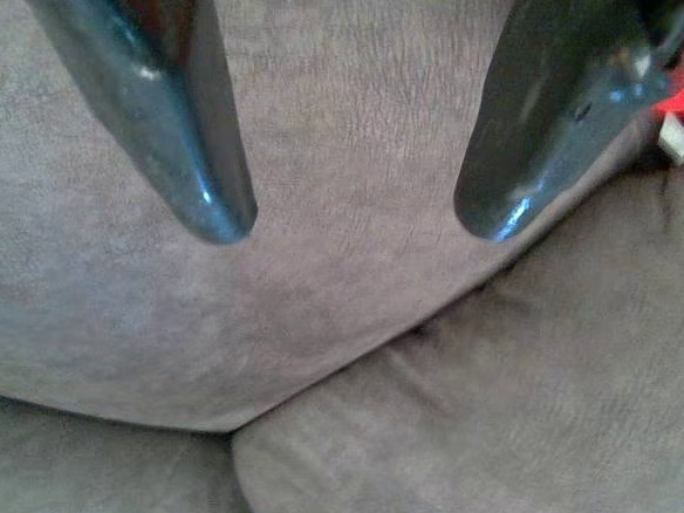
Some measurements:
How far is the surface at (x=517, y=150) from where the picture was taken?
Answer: 7.5 cm
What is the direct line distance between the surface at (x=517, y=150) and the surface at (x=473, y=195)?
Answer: 2.0 cm
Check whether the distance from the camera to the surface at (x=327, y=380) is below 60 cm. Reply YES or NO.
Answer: YES
